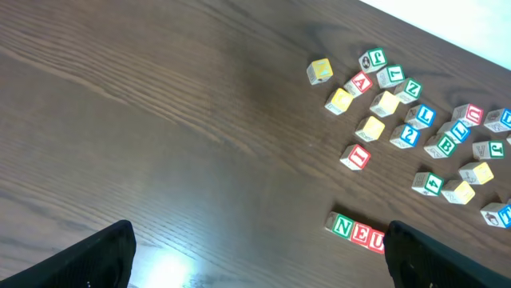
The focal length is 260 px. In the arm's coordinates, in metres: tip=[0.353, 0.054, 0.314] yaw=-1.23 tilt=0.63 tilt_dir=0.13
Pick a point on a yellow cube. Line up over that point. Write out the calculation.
Yellow cube: pixel (370, 129)
Where the gripper would land: (226, 197)
Offset right in the image ≈ 0.230 m
Offset up in the image ≈ 0.110 m
Image right, in the arm's axes = (cos(yaw), sin(yaw)) = (cos(-1.23), sin(-1.23)) = (0.334, -0.942)
Image up, in the arm's axes = (-sin(yaw), cos(yaw)) = (0.942, 0.334)
Move = offset right * image right + offset up * image up = 0.230 * (0.334, -0.942) + 0.110 * (0.942, 0.334) = (0.180, -0.180) m
New position = tip + move = (0.353, 0.054) + (0.180, -0.180) = (0.533, -0.126) m
Length of the move = sqrt(0.180^2 + (-0.180)^2) = 0.255 m
Lined up before moving (within 0.02 m)? 0.255 >= 0.02, so no
